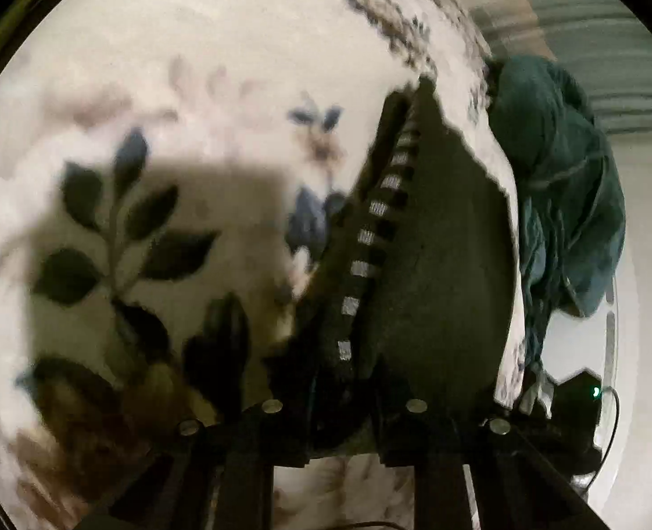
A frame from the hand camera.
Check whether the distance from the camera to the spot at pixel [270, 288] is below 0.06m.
No.
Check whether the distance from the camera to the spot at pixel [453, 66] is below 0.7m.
Yes.
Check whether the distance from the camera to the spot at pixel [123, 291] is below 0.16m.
Yes.
